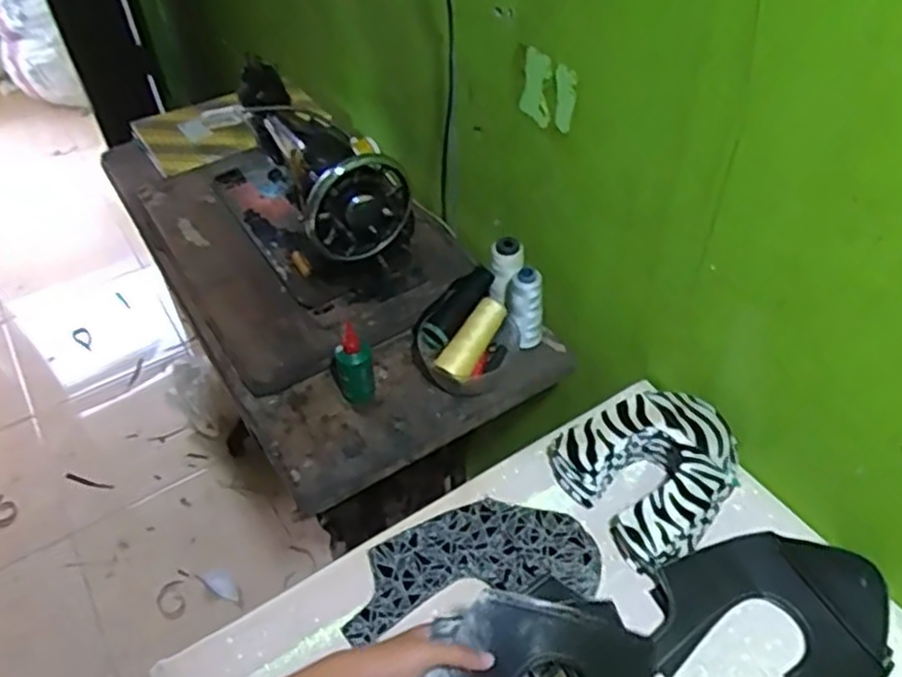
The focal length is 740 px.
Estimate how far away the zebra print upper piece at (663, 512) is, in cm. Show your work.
Edge pixels: (576, 423), (692, 552)
Real size ~ 18.4 cm
Apparent size = sqrt((692 - 576)**2 + (552 - 423)**2) = 173 px
Depth = focal length * real size / apparent size = 740 * 18.4 / 173 = 78.7 cm
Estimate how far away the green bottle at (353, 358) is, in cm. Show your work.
Edge pixels: (348, 321), (357, 404)
Real size ~ 10.0 cm
Apparent size = sqrt((357 - 348)**2 + (404 - 321)**2) = 83 px
Depth = focal length * real size / apparent size = 740 * 10.0 / 83 = 89.2 cm
